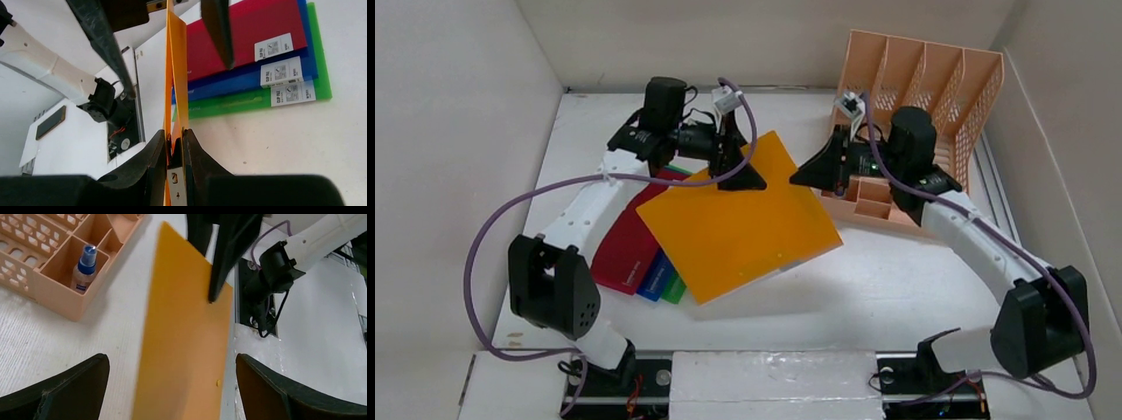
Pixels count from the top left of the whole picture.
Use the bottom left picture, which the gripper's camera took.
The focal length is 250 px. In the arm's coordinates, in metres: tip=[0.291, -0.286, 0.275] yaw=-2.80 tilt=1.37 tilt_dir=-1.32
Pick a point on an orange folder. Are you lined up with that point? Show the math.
Orange folder: pixel (185, 366)
Going straight down, the gripper lands at: (171, 358)
Error right in the picture: about 0.007 m
Error up in the picture: about -0.006 m
Picture right, in the arm's axes = (cos(yaw), sin(yaw)) = (cos(-2.80), sin(-2.80)) = (-0.942, -0.335)
Picture up, in the arm's axes = (-sin(yaw), cos(yaw)) = (0.335, -0.942)
Move = error right * picture right + error up * picture up = 0.007 * (-0.942, -0.335) + (-0.006) * (0.335, -0.942) = (-0.009, 0.003) m
New position = tip + move = (0.291, -0.286) + (-0.009, 0.003) = (0.282, -0.283) m
Distance to move = sqrt((-0.009)^2 + 0.003^2) = 0.009 m
Lined up (within 0.02 m)? 0.009 < 0.02, so yes
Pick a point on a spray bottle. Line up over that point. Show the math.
Spray bottle: pixel (84, 267)
Going straight down, the gripper lands at: (171, 358)
Error right in the picture: about -0.063 m
Error up in the picture: about 0.169 m
Picture right, in the arm's axes = (cos(yaw), sin(yaw)) = (cos(-2.80), sin(-2.80)) = (-0.942, -0.335)
Picture up, in the arm's axes = (-sin(yaw), cos(yaw)) = (0.335, -0.942)
Move = error right * picture right + error up * picture up = -0.063 * (-0.942, -0.335) + 0.169 * (0.335, -0.942) = (0.116, -0.138) m
New position = tip + move = (0.291, -0.286) + (0.116, -0.138) = (0.407, -0.424) m
Distance to move = sqrt(0.116^2 + (-0.138)^2) = 0.180 m
Lined up already (within 0.02 m)? 0.180 >= 0.02, so no
